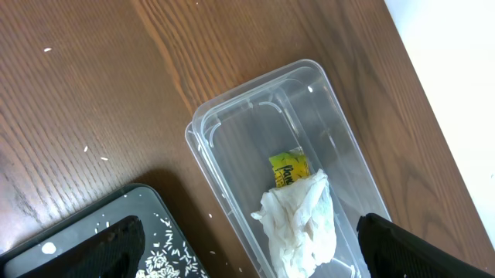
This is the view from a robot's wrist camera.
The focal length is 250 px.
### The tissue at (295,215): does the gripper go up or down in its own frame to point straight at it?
down

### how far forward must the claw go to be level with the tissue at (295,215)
roughly 0.157 m

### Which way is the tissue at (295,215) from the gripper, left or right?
right

